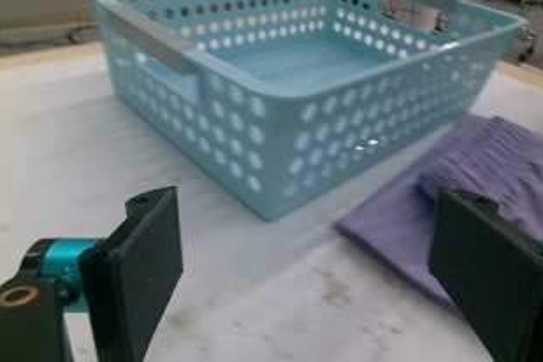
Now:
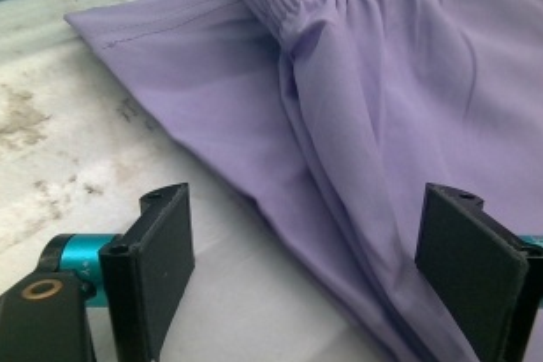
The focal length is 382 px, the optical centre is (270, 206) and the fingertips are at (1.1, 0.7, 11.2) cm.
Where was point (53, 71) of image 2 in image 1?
[335, 256]
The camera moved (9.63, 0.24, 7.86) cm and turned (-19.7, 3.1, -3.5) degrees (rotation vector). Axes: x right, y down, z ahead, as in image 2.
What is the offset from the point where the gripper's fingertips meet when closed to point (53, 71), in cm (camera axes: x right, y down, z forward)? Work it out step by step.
In image 1: (335, 256)
Lens distortion: small
Corrected for the turn = (335, 256) rotated by (19.7, -3.1, 3.5) degrees = (315, 127)
Disparity in x = 315 - 53 = 262 px
Pixels from centre = 315 - 270 = 45 px
Depth = (focal length × move right - pixels from centre × move ahead) / disparity = (382 × 9.63 - 45 × 7.86) / 262 = (3678.66 - 353.7) / 262 = 3324.96 / 262 = 12.7 cm
Right of the camera = (x - centre x) × depth / focal length = (53 - 270) × 12.7 / 382 = -7.2 cm
Down from the camera = (y - centre y) × depth / focal length = (71 - 206) × 12.7 / 382 = -4.5 cm
Offset = (right, down, depth) - fingertips = (-7.2, -4.5, 12.7) - (1.1, 0.7, 11.2) = (-8.3, -5.2, 1.5) cm
Between the fingers? no
